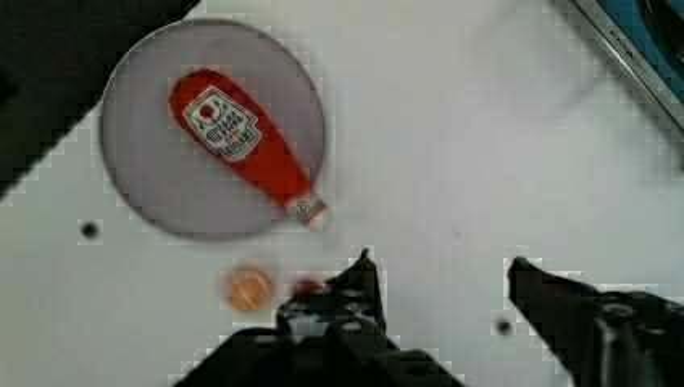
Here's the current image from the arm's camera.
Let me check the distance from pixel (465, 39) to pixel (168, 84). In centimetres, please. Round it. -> Roughly 33 cm in a straight line.
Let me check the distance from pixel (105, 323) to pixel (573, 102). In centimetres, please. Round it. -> Roughly 58 cm in a straight line.
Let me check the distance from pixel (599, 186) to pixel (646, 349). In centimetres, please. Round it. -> Roughly 51 cm in a straight line.
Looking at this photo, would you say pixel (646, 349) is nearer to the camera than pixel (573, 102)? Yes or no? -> Yes.
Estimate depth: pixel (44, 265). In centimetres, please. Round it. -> Close to 54 cm.
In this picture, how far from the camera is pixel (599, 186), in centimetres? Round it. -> 57 cm or so.
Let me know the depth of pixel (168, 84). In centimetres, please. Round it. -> Looks like 54 cm.
